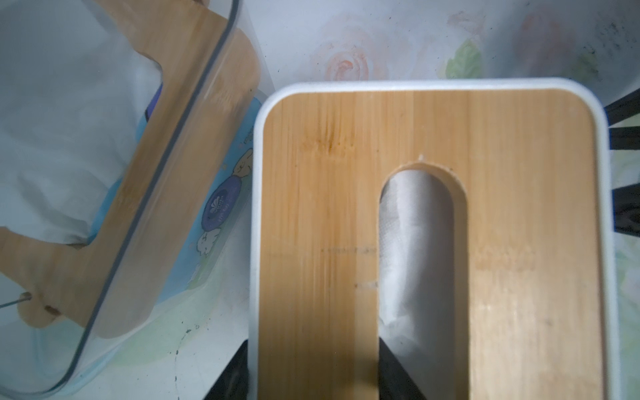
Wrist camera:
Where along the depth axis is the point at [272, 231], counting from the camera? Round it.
0.08m.
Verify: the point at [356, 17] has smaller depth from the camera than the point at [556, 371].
Nope.
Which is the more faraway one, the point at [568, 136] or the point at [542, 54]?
The point at [542, 54].
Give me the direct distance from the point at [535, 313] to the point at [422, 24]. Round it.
0.20m.
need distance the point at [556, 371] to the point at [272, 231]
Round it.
0.10m.
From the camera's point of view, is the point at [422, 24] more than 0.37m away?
Nope.
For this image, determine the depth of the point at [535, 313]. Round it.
0.08m.
